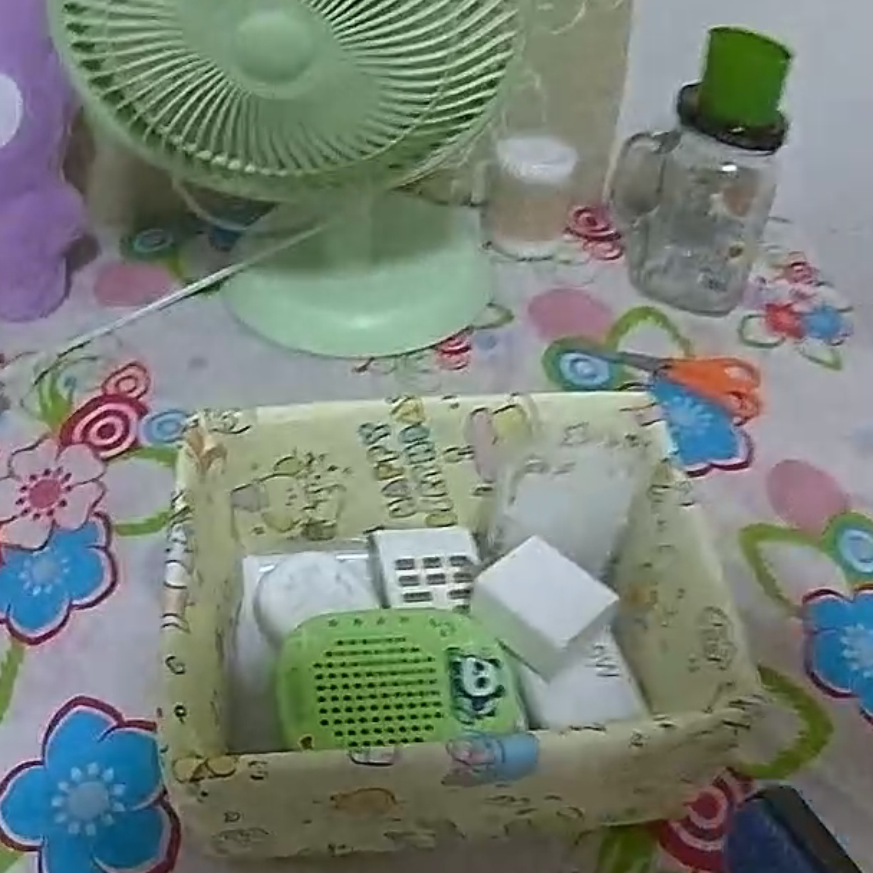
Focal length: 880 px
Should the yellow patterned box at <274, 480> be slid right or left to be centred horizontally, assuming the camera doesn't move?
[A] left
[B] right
B
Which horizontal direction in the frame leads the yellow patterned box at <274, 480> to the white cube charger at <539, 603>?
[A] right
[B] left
A
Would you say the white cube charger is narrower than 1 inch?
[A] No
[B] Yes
A
